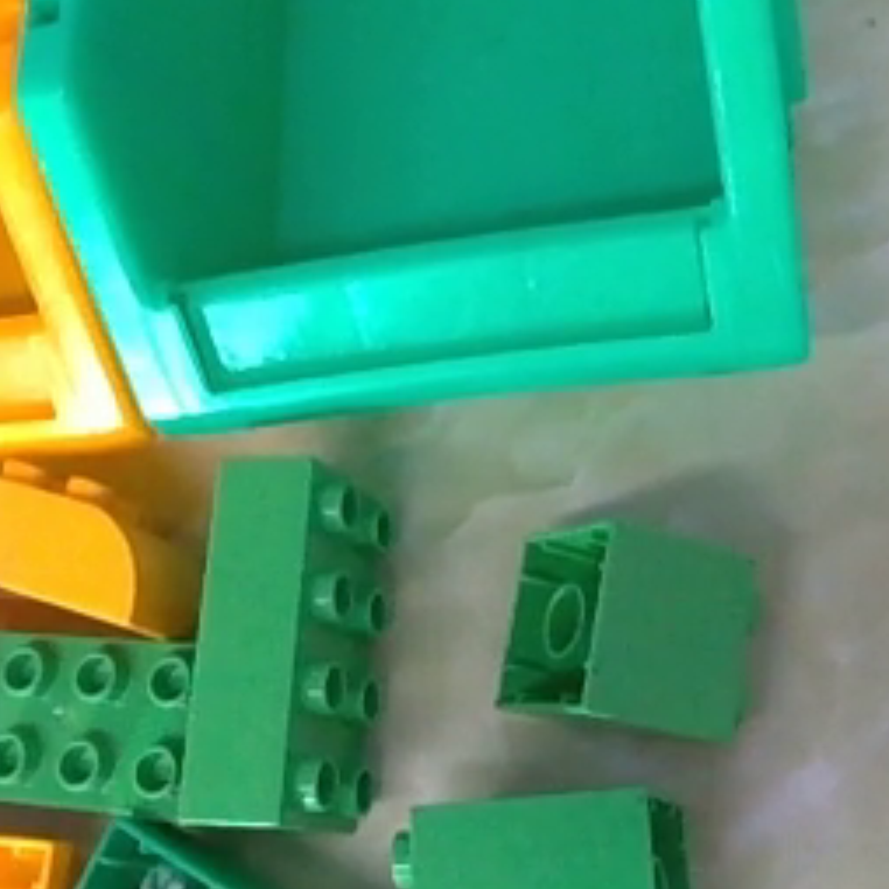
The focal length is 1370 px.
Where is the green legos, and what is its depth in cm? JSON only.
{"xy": [631, 628], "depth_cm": 21.8}
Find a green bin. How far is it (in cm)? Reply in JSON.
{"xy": [439, 313], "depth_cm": 23.5}
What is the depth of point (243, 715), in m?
0.229
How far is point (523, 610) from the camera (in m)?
0.243
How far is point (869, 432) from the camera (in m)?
0.245
